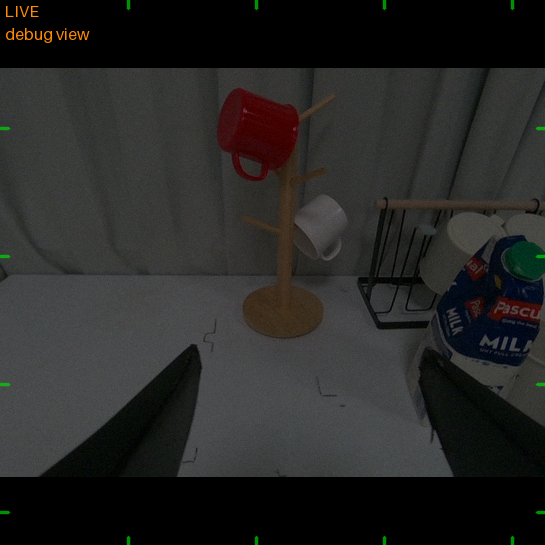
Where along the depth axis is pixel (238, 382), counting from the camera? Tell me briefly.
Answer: It's about 16.4 in away.
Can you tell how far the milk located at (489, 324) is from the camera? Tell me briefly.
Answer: Roughly 10.9 in from the viewpoint.
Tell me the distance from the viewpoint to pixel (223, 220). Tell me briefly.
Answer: Its depth is about 21.7 in.
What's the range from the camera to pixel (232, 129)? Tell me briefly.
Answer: Close to 13.9 in.
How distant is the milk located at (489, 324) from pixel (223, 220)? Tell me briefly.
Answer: ~15.7 in
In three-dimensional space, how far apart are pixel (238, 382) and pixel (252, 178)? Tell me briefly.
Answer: Just about 9.6 in.
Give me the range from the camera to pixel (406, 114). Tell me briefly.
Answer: The depth is 18.4 in.
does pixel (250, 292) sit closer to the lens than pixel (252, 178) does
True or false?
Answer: false
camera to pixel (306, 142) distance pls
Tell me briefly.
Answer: The camera is 18.7 in from pixel (306, 142).
